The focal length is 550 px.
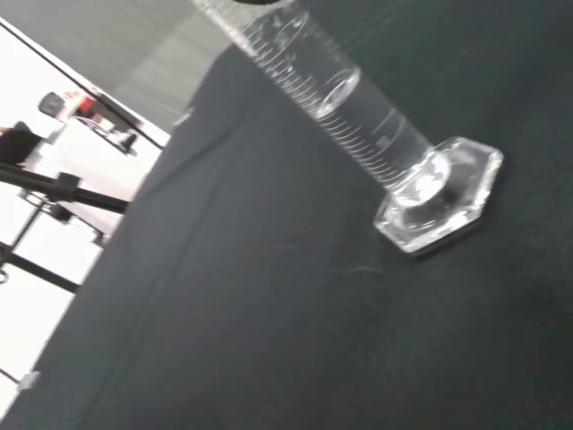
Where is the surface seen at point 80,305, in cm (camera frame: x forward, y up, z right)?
(59.7, -9.7, -22.6)

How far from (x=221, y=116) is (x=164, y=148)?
0.542 ft

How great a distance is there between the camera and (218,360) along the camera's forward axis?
0.31 metres

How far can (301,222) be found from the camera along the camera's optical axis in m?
0.33

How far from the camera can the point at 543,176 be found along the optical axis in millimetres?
210

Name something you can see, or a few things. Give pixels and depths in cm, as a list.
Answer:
- cylinder [358, 124]: 21.6 cm

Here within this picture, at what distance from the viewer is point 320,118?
21.8cm

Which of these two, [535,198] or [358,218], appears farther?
[358,218]

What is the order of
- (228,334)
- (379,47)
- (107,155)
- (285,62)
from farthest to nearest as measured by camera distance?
(107,155), (379,47), (228,334), (285,62)

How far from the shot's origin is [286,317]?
282 mm

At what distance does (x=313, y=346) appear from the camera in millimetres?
250

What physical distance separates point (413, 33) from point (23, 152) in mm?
2743

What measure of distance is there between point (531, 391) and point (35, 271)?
2.657ft

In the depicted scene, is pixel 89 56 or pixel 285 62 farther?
pixel 89 56

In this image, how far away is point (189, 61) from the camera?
1.82 m

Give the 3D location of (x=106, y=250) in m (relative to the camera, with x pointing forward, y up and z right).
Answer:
(0.658, -0.041, -0.218)

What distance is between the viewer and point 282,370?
25.7 centimetres

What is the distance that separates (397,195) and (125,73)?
1.81m
